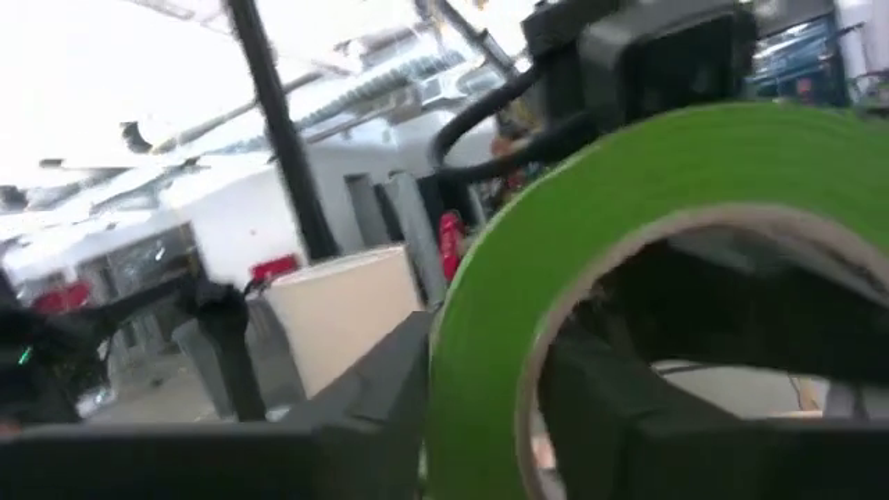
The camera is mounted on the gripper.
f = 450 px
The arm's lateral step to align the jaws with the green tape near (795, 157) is 2.2 in to the right.
